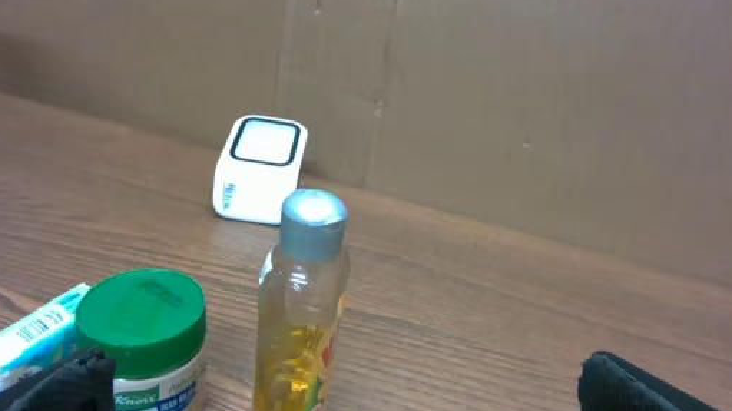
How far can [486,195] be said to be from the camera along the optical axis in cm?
61.7

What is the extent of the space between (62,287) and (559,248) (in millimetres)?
539

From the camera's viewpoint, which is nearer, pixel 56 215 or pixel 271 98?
pixel 56 215

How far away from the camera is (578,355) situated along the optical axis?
1.331ft

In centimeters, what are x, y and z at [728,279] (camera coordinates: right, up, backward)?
(44.4, -9.1, -57.2)

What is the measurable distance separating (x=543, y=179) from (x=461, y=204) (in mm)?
108

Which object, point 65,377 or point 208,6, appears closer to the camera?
point 65,377

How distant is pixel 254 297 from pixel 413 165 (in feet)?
1.016

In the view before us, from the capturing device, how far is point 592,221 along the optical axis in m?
0.591

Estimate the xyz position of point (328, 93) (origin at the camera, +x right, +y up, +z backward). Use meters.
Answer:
(-0.050, 0.151, -0.628)

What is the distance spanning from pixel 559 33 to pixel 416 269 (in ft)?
1.026

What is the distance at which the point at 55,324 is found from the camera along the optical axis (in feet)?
0.881

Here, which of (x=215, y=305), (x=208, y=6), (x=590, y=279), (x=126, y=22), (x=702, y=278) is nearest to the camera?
(x=215, y=305)

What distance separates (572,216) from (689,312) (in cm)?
16.2

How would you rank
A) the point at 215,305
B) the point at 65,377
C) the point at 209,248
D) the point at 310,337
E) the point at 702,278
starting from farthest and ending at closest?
the point at 702,278, the point at 209,248, the point at 215,305, the point at 310,337, the point at 65,377

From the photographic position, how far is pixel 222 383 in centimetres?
31.4

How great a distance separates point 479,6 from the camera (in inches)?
21.17

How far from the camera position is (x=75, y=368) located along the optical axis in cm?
8.2

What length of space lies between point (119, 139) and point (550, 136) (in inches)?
23.44

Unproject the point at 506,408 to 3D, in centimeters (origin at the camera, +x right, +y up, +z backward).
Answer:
(10.2, -14.7, -33.8)

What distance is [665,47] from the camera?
0.503 meters

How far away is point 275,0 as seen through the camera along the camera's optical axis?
0.603 metres

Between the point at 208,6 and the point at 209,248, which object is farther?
the point at 208,6
